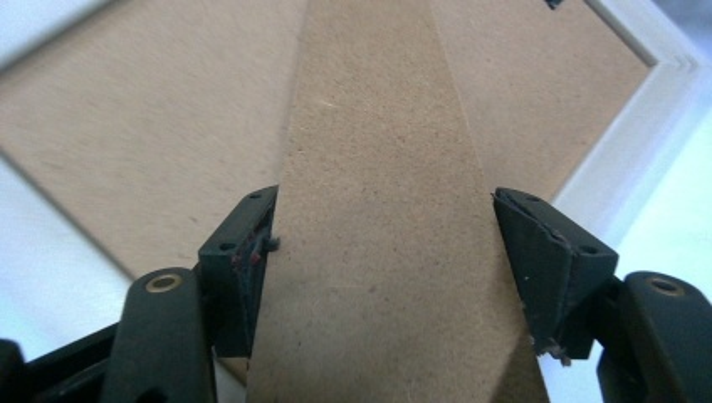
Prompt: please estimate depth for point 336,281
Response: 0.084 m

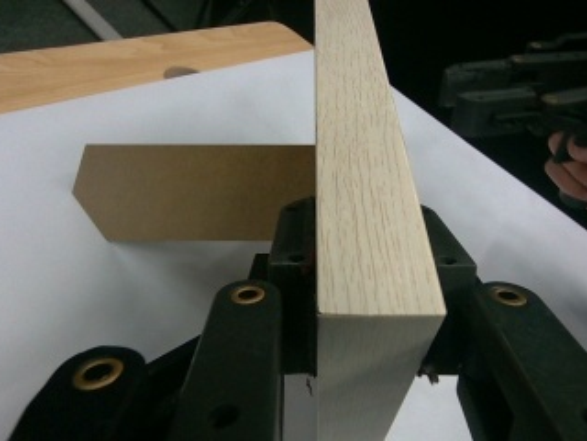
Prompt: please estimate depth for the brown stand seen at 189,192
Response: 0.246 m

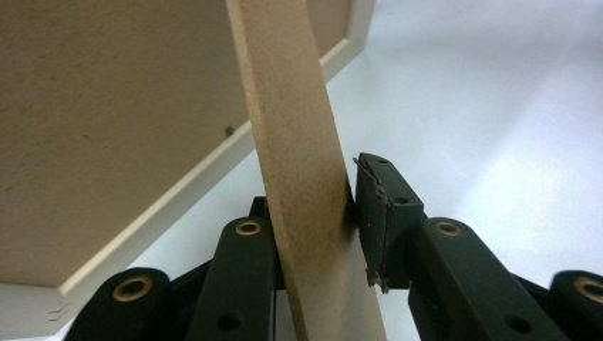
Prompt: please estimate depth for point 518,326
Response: 0.049 m

